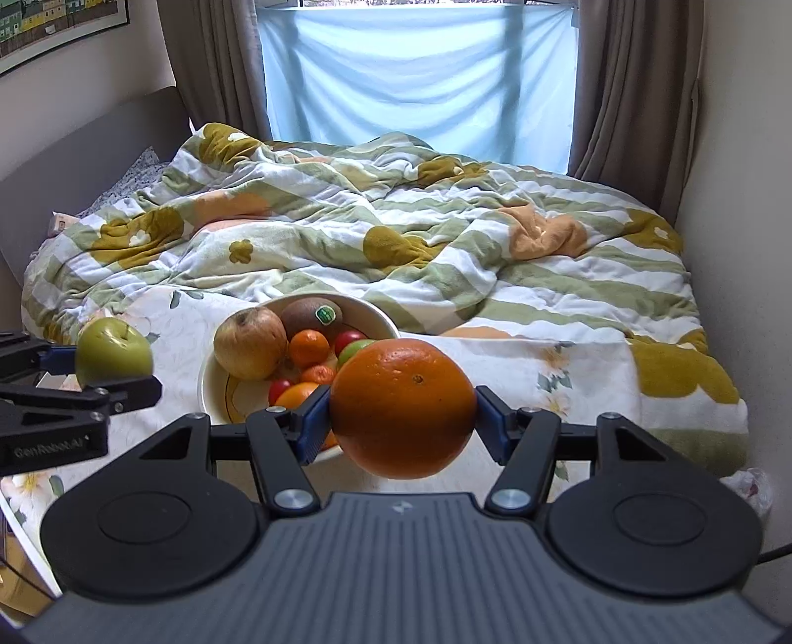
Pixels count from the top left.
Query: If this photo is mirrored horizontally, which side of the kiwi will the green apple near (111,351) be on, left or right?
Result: right
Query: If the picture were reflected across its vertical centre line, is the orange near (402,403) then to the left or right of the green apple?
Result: left
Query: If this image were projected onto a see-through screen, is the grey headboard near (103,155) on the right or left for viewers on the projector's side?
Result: left
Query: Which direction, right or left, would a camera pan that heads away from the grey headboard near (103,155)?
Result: right
